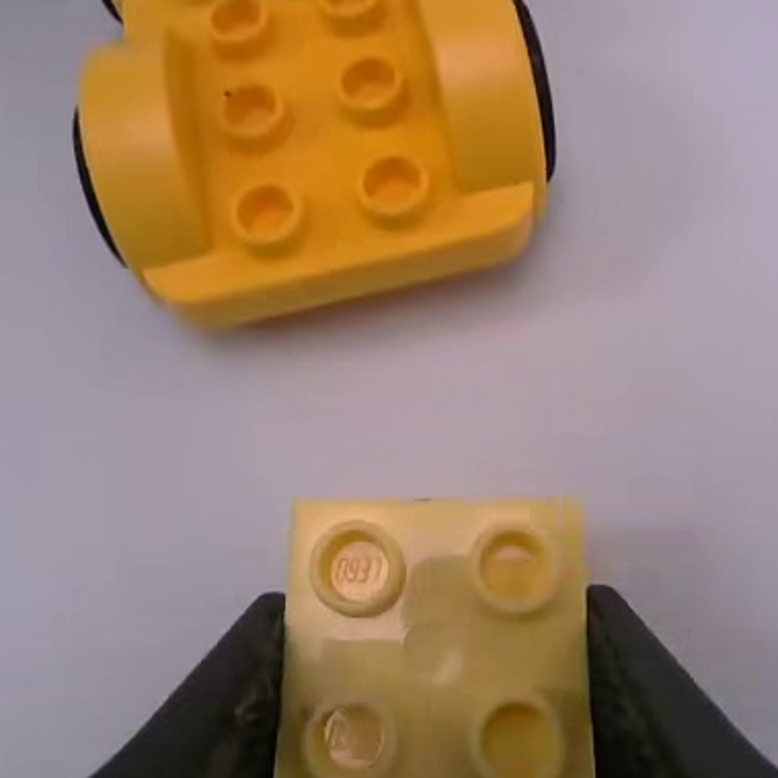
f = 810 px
The gap from the gripper tips to the yellow block seen at column 438, row 701 is around 1.4 centimeters.
